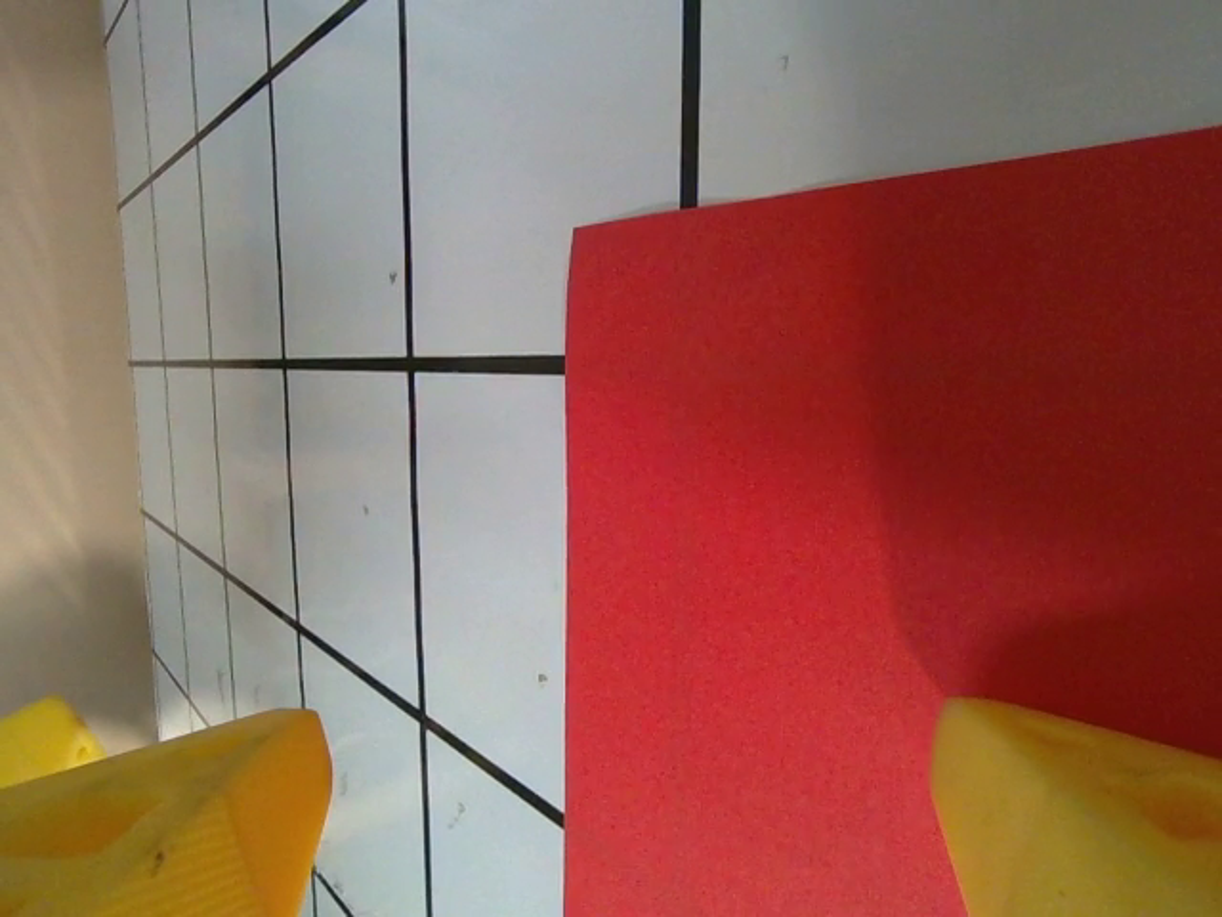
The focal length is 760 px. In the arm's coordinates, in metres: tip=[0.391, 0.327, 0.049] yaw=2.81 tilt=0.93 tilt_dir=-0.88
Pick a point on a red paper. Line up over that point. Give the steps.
Red paper: pixel (860, 537)
Spot straight below the gripper: (797, 682)
Offset right in the picture ≈ 0.012 m
Offset up in the picture ≈ 0.023 m
Picture right, in the arm's axes = (cos(yaw), sin(yaw)) = (cos(2.81), sin(2.81)) = (-0.946, 0.326)
Picture up, in the arm's axes = (-sin(yaw), cos(yaw)) = (-0.326, -0.946)
Move = offset right × picture right + offset up × picture up = 0.012 × (-0.946, 0.326) + 0.023 × (-0.326, -0.946) = (-0.019, -0.018) m
Goal = tip + move = (0.391, 0.327) + (-0.019, -0.018) = (0.372, 0.309) m
Distance to move = √((-0.019)² + (-0.018)²) = 0.026 m
Lined up already (within 0.02 m)? 0.026 ≥ 0.02, so no
